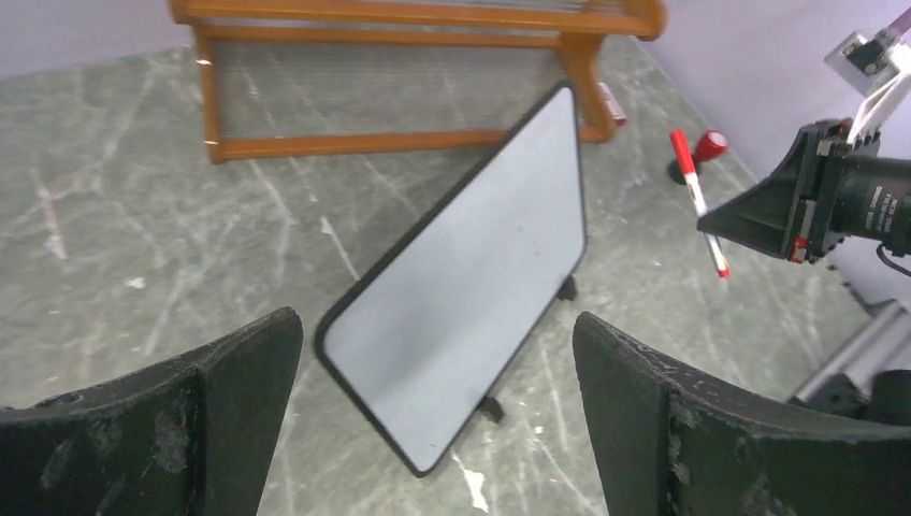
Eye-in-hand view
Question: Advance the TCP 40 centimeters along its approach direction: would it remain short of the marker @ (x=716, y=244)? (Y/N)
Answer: N

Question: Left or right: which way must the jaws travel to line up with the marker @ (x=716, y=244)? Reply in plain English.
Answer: Pretty sure it's right.

